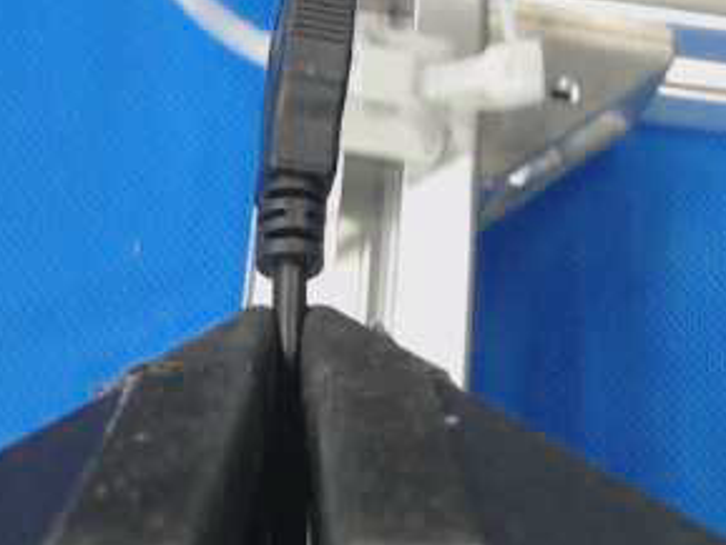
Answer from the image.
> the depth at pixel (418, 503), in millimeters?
~93 millimeters
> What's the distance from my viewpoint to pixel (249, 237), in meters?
~0.243 meters
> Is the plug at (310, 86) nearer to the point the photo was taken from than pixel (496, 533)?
no
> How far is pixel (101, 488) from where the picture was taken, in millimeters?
~95 millimeters
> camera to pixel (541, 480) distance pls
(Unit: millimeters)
~98 millimeters
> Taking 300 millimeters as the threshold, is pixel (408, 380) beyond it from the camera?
no
